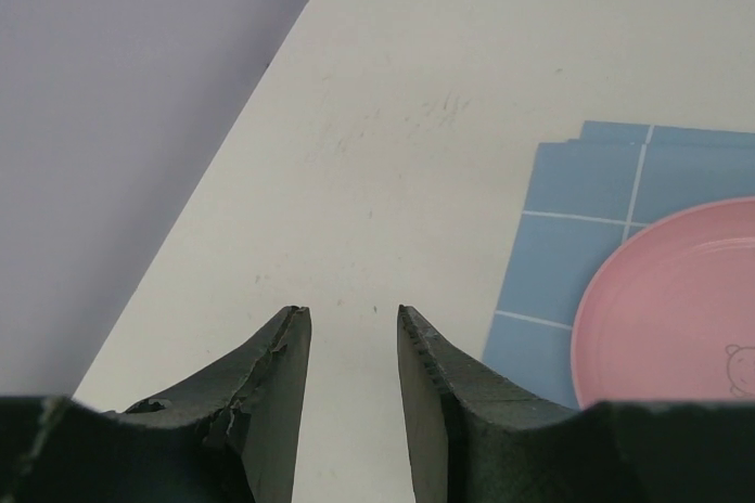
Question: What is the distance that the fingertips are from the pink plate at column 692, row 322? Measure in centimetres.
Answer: 25.0

